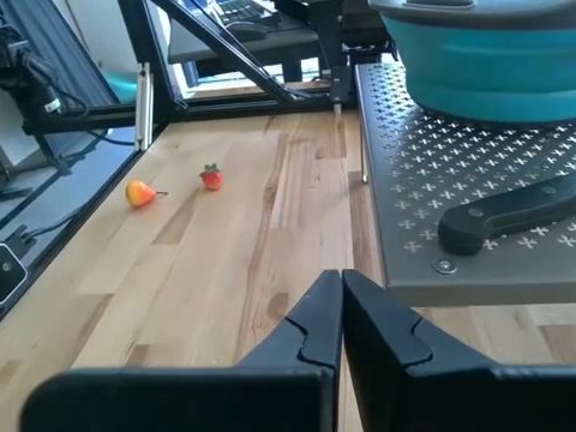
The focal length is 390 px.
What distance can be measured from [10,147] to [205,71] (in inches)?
88.95

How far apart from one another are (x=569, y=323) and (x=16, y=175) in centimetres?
311.7

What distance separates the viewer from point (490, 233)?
0.154 metres

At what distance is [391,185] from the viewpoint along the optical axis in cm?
20.4

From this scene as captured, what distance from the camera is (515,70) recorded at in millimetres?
198

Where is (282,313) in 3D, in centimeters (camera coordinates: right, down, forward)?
(-0.4, 7.9, 31.6)

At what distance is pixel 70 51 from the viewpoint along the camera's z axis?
111.96 inches

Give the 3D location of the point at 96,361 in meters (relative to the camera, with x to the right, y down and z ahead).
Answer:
(-0.145, 0.111, 0.303)

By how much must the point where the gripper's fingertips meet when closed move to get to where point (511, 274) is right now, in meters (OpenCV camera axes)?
(0.069, 0.003, 0.034)

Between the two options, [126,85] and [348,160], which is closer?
[348,160]

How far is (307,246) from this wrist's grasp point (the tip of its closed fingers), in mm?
275

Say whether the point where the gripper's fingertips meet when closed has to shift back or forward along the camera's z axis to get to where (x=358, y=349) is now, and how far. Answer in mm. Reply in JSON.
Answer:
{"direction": "back", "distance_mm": 25}

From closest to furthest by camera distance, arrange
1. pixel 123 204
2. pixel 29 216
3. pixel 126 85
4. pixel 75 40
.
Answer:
pixel 123 204 → pixel 29 216 → pixel 75 40 → pixel 126 85

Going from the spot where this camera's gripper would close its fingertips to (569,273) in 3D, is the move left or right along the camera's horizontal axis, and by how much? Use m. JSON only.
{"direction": "right", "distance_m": 0.089}

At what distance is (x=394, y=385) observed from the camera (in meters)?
0.062

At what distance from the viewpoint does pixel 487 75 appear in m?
0.207

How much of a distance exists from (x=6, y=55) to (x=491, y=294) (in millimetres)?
796

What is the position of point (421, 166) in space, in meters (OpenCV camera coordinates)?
(0.076, -0.028, 0.217)

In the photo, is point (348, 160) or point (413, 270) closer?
point (413, 270)

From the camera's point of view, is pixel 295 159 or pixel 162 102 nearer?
pixel 295 159

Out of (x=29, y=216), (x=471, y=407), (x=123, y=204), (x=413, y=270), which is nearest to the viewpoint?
(x=471, y=407)

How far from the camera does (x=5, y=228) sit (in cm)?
211.3

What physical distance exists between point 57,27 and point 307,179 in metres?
3.047

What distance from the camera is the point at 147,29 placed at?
62.3cm

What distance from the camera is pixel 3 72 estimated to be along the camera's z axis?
67.2 centimetres

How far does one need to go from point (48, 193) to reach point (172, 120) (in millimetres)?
2068

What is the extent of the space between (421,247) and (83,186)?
519 mm
